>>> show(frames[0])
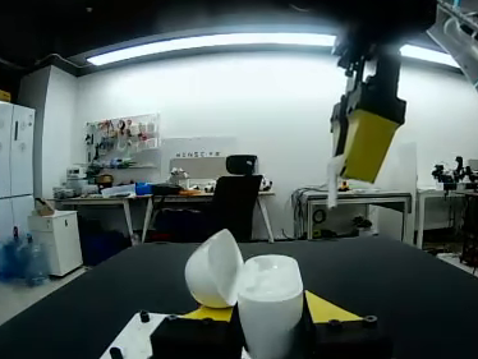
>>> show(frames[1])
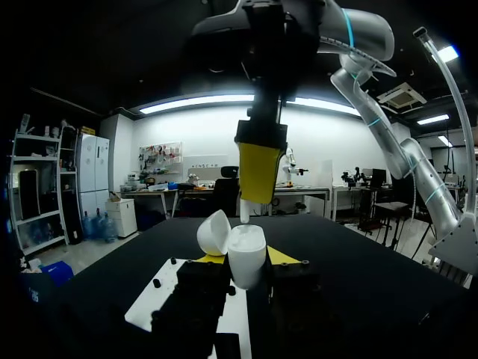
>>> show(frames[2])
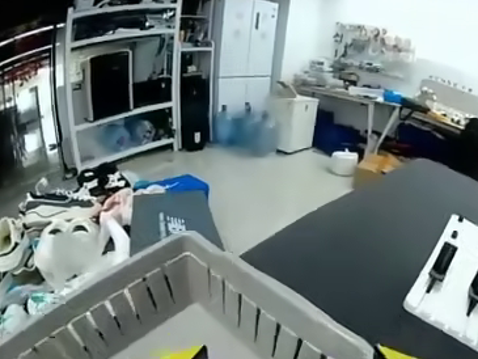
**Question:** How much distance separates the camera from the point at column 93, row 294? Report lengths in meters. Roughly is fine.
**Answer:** 0.2 meters

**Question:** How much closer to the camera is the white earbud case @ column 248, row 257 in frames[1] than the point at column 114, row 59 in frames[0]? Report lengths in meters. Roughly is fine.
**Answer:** 2.8 meters

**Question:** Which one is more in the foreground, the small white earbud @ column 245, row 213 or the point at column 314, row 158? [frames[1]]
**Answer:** the small white earbud @ column 245, row 213

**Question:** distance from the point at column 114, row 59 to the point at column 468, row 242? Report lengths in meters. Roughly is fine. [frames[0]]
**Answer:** 4.7 meters

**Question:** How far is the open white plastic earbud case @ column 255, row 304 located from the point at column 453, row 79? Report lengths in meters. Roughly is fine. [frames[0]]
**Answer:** 4.4 meters

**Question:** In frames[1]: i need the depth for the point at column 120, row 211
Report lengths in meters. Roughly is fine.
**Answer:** 1.9 meters

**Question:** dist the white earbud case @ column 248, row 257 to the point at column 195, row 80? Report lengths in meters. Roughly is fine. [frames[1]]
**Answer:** 3.5 meters

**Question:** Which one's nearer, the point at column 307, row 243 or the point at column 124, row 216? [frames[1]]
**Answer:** the point at column 307, row 243

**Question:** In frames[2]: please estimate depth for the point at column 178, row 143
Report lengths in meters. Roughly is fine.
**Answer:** 3.2 meters

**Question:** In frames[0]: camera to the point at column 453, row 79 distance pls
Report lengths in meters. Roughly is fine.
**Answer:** 2.8 meters

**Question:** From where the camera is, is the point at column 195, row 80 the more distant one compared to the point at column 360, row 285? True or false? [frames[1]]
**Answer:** true

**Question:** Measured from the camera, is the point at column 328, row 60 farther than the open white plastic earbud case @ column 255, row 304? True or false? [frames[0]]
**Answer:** true

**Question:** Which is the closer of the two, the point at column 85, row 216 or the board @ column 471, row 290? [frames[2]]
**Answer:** the board @ column 471, row 290

